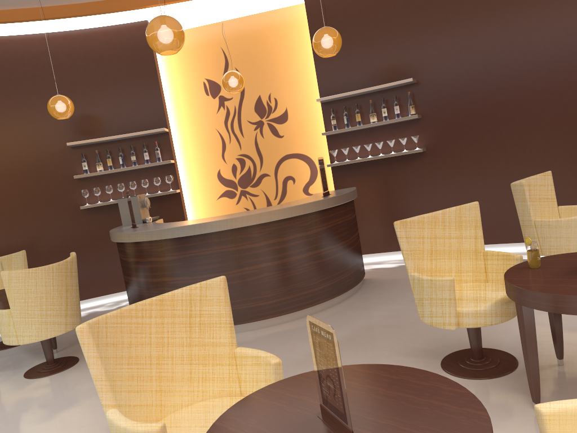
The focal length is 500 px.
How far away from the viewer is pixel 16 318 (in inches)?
168

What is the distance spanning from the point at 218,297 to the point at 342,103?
4.85 m

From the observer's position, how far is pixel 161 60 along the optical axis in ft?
25.5

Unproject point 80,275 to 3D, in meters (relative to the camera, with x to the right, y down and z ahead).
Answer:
(-2.93, 0.83, 7.05)

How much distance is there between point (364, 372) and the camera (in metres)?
1.85

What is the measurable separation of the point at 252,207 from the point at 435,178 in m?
2.89

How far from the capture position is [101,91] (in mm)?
6974

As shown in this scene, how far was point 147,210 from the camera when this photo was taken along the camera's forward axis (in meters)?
6.12

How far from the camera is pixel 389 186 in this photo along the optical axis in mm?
6654

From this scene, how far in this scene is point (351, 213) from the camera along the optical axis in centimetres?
552

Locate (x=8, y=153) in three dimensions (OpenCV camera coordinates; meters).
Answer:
(-3.75, -0.85, 6.68)

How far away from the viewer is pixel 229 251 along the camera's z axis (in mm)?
4644

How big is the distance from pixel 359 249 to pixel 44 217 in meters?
4.35

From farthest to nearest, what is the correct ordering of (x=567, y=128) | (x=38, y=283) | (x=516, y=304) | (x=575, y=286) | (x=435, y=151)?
(x=435, y=151) → (x=567, y=128) → (x=38, y=283) → (x=516, y=304) → (x=575, y=286)

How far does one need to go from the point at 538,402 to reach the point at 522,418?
0.43ft

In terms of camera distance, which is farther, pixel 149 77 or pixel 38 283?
pixel 149 77

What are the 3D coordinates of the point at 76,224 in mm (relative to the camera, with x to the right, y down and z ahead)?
(-2972, 114, 6999)

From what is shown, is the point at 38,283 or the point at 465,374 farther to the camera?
the point at 38,283

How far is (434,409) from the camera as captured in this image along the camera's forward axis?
1.52 metres

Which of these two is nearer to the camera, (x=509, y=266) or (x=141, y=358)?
(x=141, y=358)

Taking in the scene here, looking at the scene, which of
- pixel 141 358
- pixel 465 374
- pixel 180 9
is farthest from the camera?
pixel 180 9

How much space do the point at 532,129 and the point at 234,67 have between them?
4286 millimetres

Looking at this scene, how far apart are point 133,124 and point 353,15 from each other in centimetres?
335
